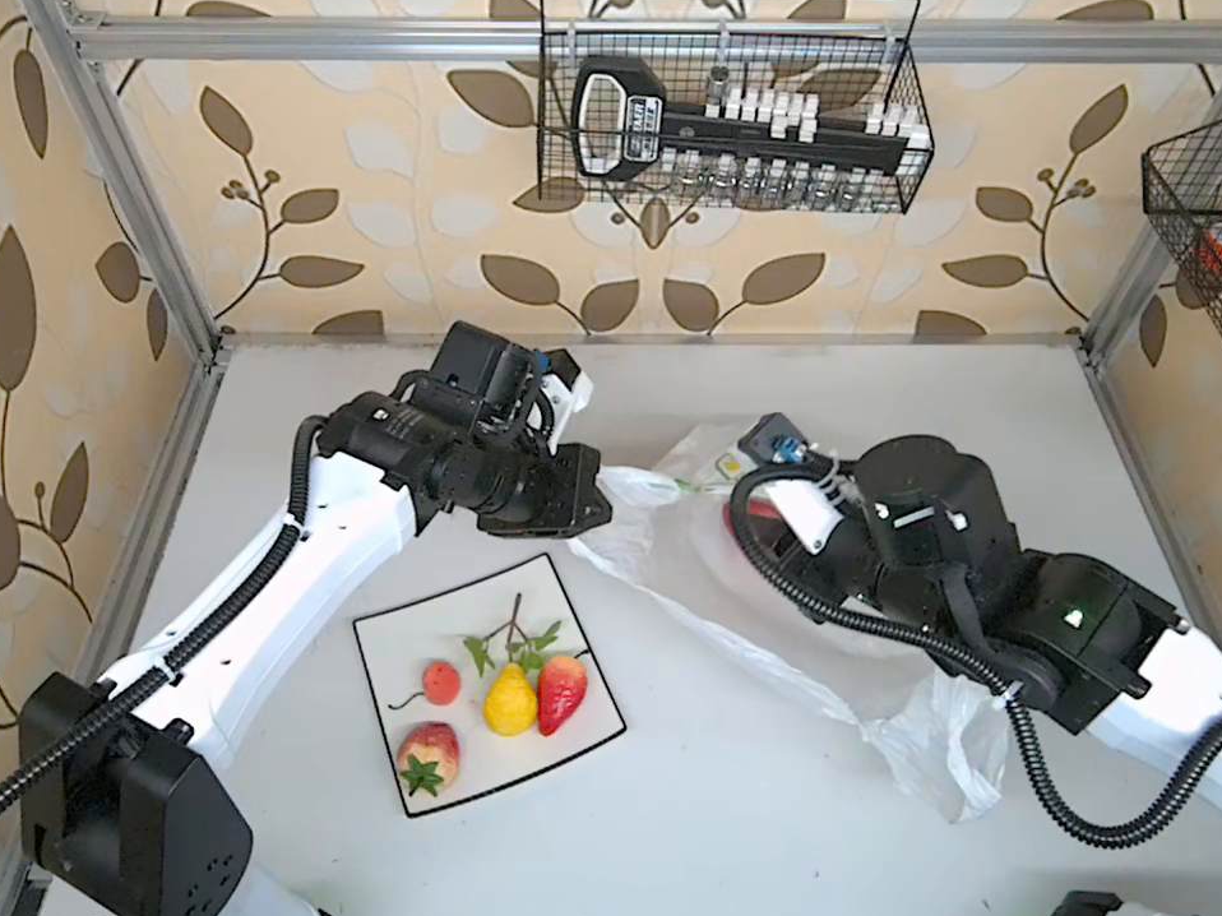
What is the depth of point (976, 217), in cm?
111.9
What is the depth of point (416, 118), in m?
1.023
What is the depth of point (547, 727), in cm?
87.3
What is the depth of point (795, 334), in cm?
125.4
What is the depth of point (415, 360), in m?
1.224
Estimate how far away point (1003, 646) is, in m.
0.492
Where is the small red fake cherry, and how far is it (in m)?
(443, 681), 0.900 m
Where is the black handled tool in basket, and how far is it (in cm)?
(623, 120), 85.7 cm
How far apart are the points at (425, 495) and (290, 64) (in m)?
0.632
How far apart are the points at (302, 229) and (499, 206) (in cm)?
24.4
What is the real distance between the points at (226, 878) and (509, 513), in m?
0.292
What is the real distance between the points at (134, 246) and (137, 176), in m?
0.093
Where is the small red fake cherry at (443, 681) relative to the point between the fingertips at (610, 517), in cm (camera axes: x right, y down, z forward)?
-15.8, 16.7, 11.3
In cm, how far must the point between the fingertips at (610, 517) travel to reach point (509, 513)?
13.1
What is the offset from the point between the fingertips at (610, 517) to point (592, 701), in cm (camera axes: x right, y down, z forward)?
-1.5, 18.7, 11.8
